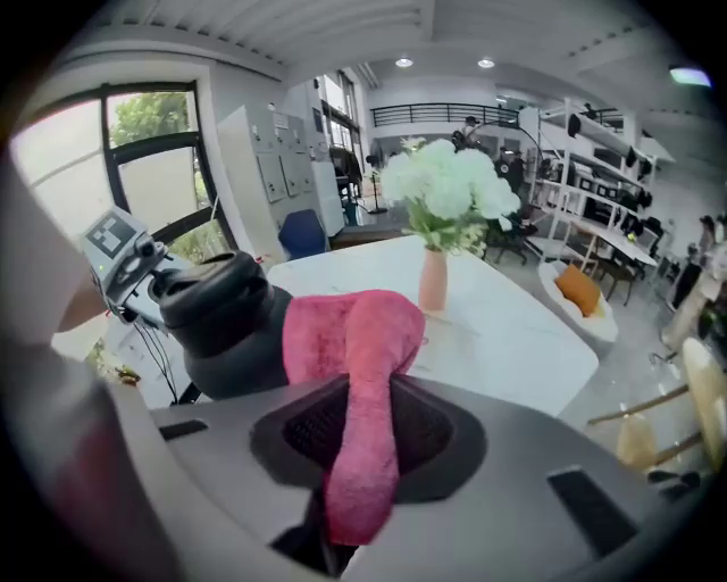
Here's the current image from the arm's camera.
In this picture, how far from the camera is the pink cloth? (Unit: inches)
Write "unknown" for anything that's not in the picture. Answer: 4.3 inches.
